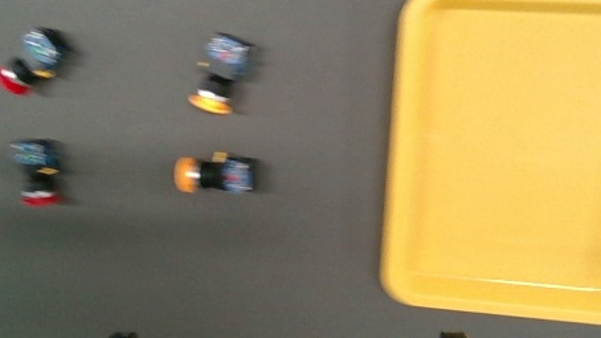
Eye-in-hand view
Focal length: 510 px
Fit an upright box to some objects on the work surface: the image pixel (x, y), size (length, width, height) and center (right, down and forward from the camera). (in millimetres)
1. small toy figure: [228, 56], [79, 43, 30], [-79, -99, 534] mm
2. small toy figure: [228, 172], [99, 38, 31], [-97, 4, 569] mm
3. small toy figure: [40, 158], [79, 44, 28], [-305, 3, 611] mm

